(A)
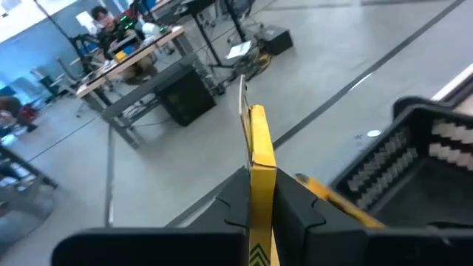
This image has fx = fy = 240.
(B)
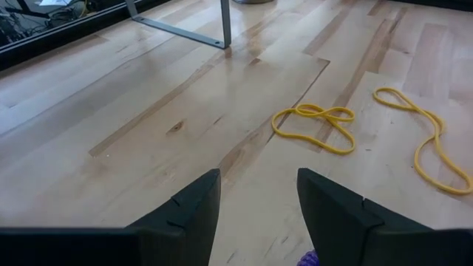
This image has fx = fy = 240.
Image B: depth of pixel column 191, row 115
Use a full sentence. The estimated depth of pixel column 191, row 115 from the camera is 0.8 ft.
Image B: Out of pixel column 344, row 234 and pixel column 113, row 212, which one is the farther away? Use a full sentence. Of the two, pixel column 344, row 234 and pixel column 113, row 212, the farther is pixel column 113, row 212.
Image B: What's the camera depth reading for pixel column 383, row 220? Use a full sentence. Seen from the camera, pixel column 383, row 220 lies at a depth of 0.2 ft.
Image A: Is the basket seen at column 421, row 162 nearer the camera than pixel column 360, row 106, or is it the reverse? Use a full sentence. Between the basket seen at column 421, row 162 and pixel column 360, row 106, the lens is nearest to the basket seen at column 421, row 162.
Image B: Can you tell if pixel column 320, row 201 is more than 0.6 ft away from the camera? no
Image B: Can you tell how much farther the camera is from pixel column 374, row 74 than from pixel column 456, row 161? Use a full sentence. The range offset of pixel column 374, row 74 beyond pixel column 456, row 161 is 0.3 ft.
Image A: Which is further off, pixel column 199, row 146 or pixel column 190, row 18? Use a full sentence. Between pixel column 199, row 146 and pixel column 190, row 18, the object deeper in the scene is pixel column 190, row 18.
